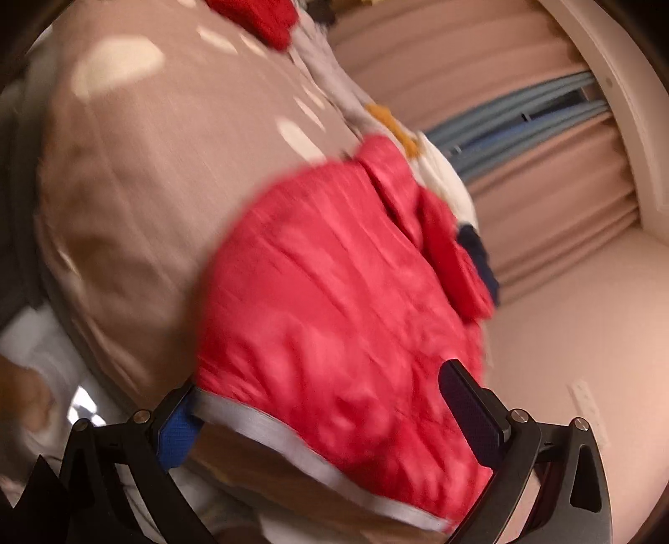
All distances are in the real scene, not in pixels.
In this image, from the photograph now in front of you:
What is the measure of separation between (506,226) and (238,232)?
166.2cm

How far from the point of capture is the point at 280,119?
0.20m

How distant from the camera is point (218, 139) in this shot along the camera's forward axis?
4.49 inches

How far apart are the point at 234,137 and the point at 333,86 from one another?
27.41 inches

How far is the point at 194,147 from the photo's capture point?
9.8 cm

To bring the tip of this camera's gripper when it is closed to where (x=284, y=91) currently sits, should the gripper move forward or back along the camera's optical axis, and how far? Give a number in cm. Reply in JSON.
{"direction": "forward", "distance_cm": 13.7}

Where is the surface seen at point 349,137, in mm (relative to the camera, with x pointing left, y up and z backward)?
(-34, 327, -495)

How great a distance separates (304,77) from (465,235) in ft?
2.15

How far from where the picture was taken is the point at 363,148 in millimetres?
279

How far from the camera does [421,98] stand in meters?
1.12

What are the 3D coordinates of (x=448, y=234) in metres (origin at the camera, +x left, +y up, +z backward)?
(-0.129, 0.060, -0.267)

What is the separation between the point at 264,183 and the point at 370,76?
156.3 cm

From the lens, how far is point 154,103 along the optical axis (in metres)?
0.08

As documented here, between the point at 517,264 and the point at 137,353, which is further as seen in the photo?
the point at 517,264

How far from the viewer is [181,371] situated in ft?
0.28

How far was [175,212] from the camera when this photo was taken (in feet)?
0.28

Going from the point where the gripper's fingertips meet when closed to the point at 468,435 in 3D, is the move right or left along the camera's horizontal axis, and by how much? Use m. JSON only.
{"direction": "right", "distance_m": 0.050}

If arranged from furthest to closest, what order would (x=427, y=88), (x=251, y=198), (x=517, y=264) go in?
(x=517, y=264) > (x=427, y=88) > (x=251, y=198)

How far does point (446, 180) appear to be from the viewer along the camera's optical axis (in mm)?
793

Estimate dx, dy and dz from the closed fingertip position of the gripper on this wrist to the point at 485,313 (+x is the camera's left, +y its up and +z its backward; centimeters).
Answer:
(-18.8, 0.3, -15.0)

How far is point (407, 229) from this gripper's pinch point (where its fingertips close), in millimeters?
179

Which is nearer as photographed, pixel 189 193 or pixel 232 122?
pixel 189 193

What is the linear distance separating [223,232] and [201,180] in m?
0.03

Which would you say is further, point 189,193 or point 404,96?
point 404,96

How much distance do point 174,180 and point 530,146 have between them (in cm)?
172.4

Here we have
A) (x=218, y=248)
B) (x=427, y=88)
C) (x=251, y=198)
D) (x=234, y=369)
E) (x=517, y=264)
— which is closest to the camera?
(x=234, y=369)

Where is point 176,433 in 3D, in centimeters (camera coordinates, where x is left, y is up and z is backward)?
(5.2, -4.8, -6.4)
